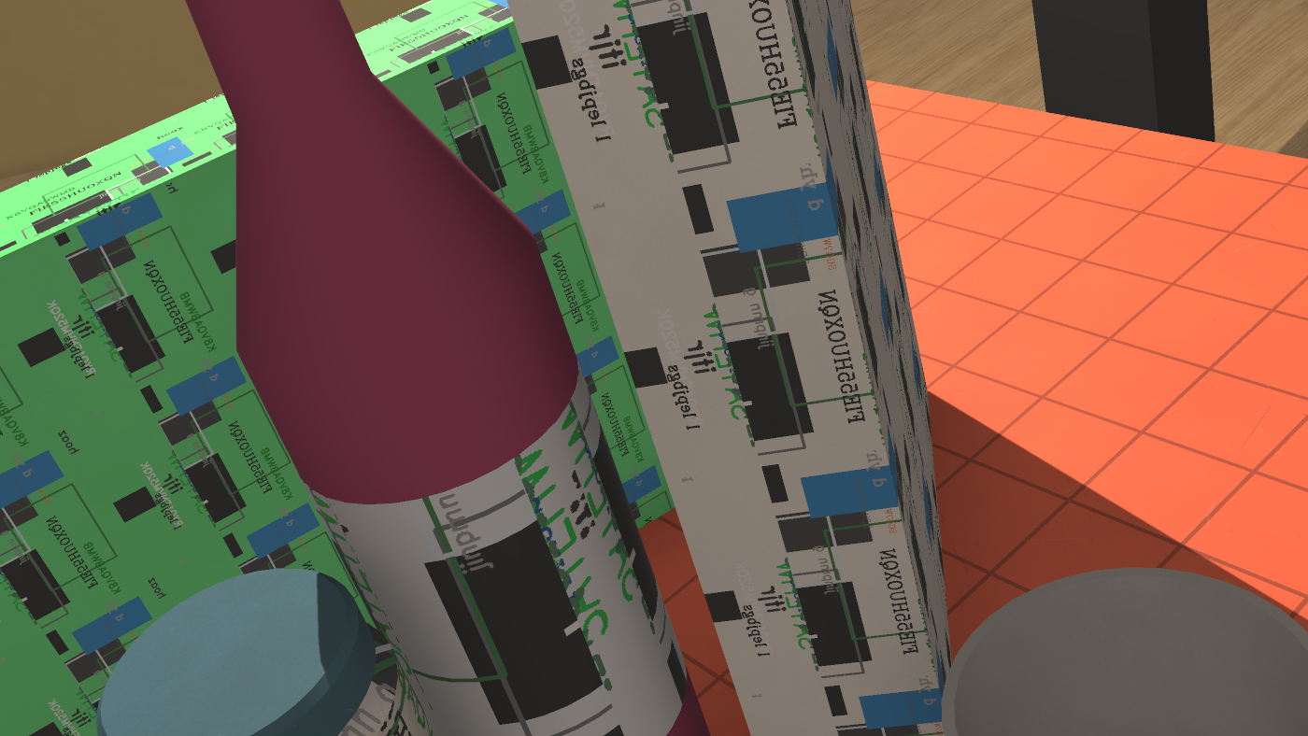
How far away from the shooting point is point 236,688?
321 mm

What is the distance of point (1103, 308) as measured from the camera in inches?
23.15

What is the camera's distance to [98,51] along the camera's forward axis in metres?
3.769

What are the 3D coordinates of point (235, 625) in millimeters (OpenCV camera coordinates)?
(-98, 60, 340)

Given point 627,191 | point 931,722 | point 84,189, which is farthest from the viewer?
point 84,189

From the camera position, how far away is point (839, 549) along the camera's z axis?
0.362 meters

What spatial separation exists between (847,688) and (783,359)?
10.8 centimetres

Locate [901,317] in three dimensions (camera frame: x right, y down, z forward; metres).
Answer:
(0.082, -0.017, 0.484)

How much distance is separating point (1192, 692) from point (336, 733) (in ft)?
0.697

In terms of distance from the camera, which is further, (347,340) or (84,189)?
(84,189)

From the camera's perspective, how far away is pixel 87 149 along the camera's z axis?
3.931 meters

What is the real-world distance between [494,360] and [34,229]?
0.536 ft

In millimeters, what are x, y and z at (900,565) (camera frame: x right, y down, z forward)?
(61, 49, 363)

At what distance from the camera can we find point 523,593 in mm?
359

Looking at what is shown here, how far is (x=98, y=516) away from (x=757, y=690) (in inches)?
8.09

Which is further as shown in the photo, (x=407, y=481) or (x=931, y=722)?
(x=931, y=722)

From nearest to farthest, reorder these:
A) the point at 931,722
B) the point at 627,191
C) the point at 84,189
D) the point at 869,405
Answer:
the point at 627,191 < the point at 869,405 < the point at 931,722 < the point at 84,189

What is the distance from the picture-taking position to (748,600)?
37.4 cm

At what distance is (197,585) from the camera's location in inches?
18.27

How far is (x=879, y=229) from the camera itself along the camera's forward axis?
0.448m

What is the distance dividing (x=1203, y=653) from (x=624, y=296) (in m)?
0.172

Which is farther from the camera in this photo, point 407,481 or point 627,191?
point 407,481

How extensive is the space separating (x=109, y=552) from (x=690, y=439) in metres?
0.205
